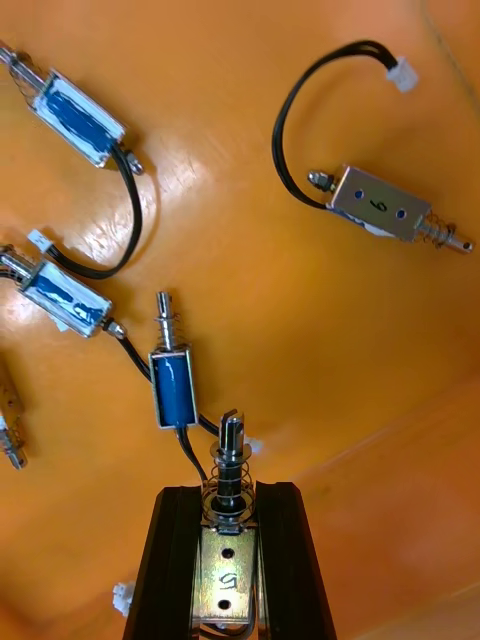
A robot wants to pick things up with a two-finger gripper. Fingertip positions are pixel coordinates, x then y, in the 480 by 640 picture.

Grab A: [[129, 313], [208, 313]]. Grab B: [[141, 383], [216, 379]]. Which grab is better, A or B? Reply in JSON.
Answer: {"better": "B", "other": "slips"}

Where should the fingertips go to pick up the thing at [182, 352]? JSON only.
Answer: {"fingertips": [[131, 377], [225, 374]]}

